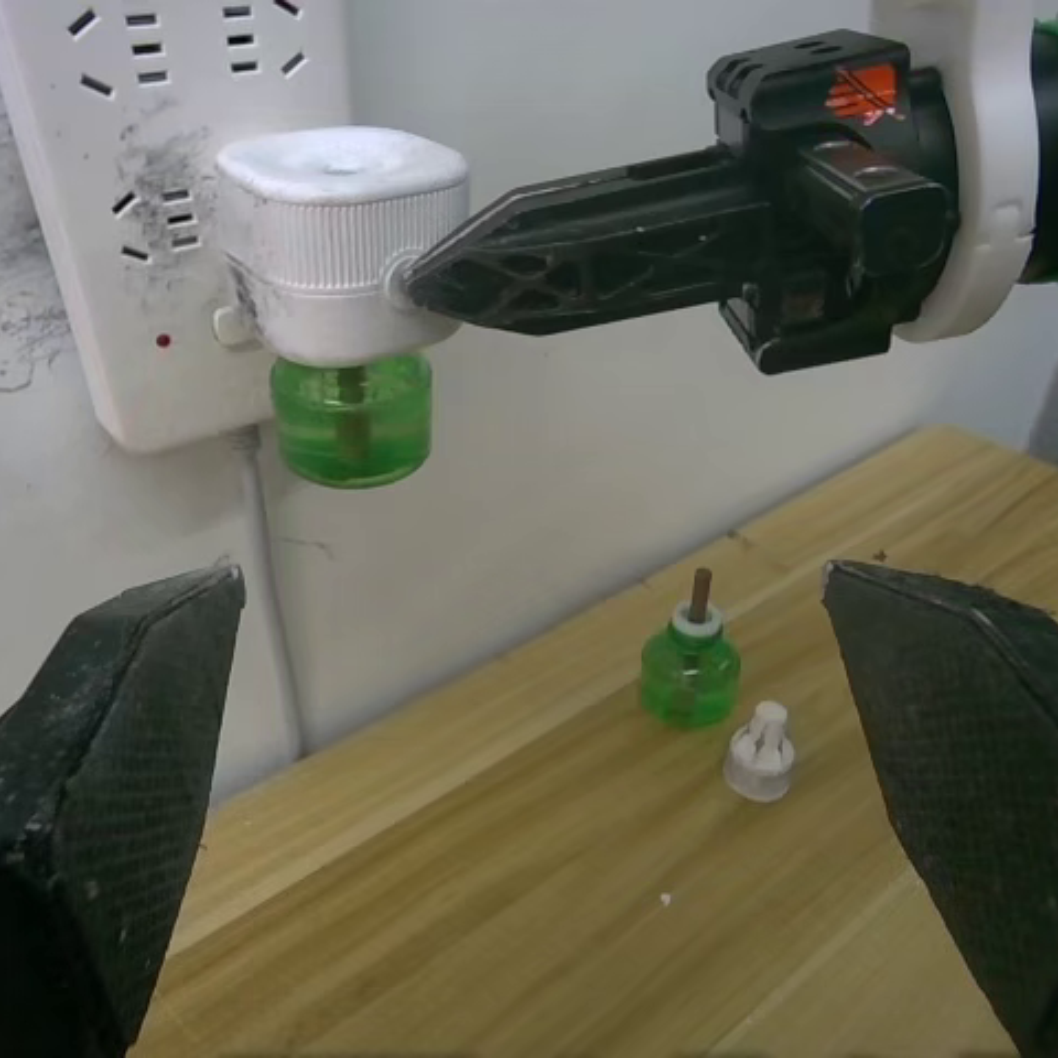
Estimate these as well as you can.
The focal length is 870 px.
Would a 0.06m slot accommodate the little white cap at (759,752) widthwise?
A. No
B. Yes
B
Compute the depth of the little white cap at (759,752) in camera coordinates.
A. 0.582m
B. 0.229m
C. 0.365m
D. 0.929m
C
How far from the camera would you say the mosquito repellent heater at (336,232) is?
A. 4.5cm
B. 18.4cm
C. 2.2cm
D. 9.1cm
B
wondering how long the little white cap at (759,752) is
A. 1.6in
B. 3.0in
A
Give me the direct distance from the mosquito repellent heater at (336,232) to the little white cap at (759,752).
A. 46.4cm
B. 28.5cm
B
